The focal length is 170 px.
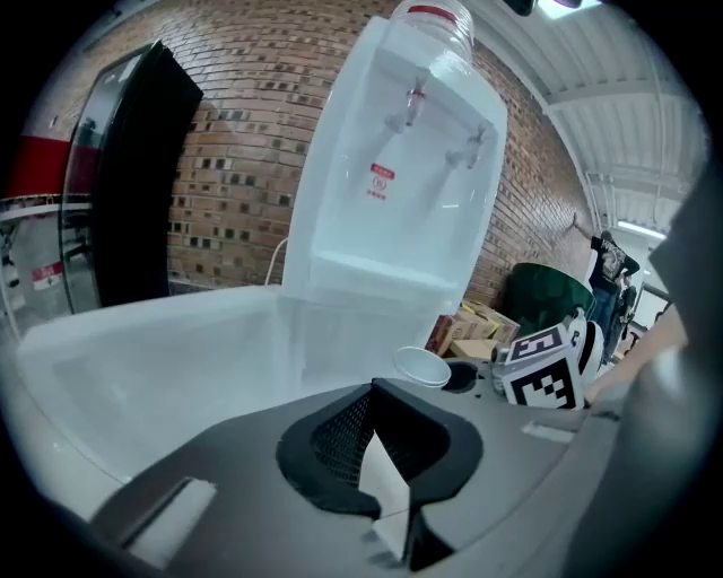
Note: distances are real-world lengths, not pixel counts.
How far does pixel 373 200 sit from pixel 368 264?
0.083 metres

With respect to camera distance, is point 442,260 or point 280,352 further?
point 442,260

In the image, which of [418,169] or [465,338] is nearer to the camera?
[418,169]

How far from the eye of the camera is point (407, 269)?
0.244m

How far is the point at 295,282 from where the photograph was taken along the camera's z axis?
180mm

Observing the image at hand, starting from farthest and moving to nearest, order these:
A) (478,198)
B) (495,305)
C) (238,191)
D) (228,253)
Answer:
(495,305), (228,253), (238,191), (478,198)

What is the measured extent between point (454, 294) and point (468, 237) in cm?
9.6

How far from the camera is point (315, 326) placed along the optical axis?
0.246m

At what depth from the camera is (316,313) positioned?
9.36 inches

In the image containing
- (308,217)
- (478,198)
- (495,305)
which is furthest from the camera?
(495,305)

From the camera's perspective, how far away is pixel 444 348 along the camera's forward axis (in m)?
0.575

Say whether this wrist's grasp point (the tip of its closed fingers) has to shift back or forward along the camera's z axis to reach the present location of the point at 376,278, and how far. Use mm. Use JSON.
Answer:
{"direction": "forward", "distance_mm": 72}

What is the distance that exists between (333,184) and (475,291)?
1223mm

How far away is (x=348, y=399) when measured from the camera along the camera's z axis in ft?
0.268

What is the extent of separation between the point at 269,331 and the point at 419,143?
0.313m

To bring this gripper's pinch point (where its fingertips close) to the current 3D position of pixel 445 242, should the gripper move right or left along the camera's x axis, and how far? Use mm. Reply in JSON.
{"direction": "right", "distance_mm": 117}

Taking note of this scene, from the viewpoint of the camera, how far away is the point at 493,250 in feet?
3.251

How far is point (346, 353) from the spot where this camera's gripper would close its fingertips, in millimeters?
208

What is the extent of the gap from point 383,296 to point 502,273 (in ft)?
4.524

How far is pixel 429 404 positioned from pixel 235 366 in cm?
21.3

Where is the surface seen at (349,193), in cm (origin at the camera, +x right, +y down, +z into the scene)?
(-1.7, -11.4, 18.4)

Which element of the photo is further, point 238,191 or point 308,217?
point 238,191

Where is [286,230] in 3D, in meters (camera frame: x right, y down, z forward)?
(-0.327, -0.253, 0.662)

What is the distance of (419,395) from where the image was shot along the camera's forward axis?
0.081 m

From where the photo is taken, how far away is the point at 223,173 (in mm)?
502

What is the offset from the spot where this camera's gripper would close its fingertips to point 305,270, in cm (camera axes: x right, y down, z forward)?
(-7.1, -7.5, 6.8)

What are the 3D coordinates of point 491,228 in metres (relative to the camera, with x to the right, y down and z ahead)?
(0.839, -0.407, 0.927)
